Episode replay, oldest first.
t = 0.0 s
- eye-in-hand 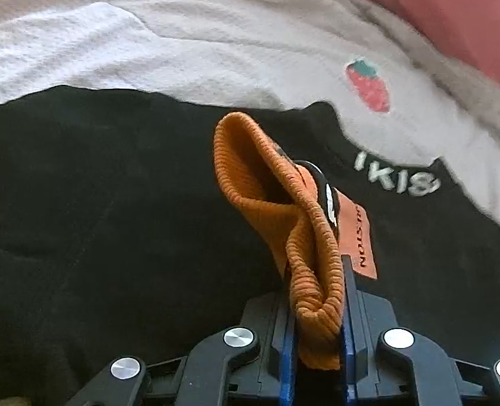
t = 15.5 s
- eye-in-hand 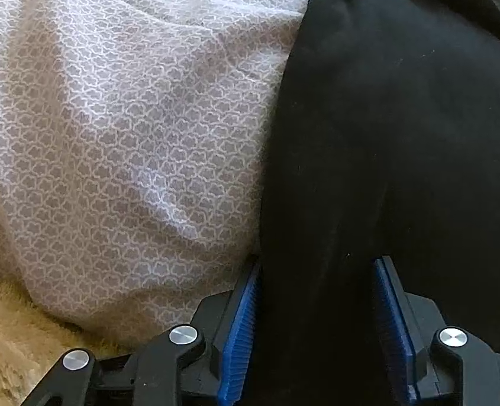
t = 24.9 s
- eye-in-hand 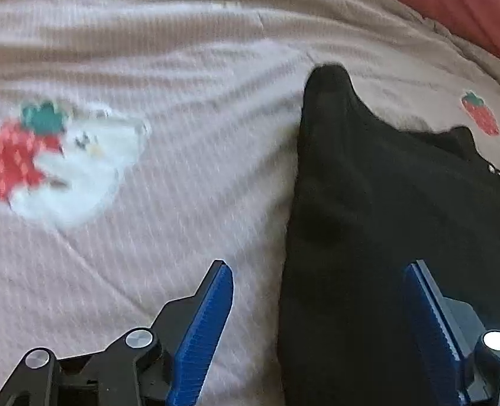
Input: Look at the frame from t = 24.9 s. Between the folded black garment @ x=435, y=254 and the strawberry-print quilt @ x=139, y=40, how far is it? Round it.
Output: ~24 centimeters
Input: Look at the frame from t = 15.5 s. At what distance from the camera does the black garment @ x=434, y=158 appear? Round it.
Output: ~12 centimeters
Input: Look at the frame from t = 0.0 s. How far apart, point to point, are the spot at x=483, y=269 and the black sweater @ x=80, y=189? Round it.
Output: ~30 centimeters
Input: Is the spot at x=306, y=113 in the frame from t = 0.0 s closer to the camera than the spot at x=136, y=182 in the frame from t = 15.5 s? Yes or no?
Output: No
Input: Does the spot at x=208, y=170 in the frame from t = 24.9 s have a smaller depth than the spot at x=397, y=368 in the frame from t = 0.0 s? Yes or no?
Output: No
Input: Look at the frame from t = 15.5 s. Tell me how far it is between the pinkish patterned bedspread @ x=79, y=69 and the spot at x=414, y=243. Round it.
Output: ~12 centimeters
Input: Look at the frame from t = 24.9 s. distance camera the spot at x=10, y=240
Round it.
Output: ~15 centimeters
